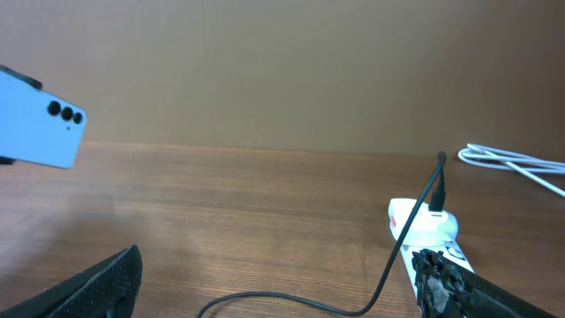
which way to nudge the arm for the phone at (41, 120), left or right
left
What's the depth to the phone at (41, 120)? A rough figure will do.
0.28 m
